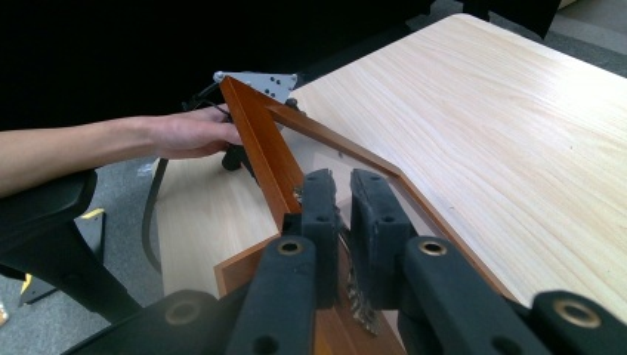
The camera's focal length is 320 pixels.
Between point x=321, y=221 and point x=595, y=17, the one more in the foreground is point x=321, y=221.
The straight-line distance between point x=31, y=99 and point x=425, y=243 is one hundred four centimetres.
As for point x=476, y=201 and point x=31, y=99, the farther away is point x=31, y=99.
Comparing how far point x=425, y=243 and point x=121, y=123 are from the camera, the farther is point x=121, y=123.
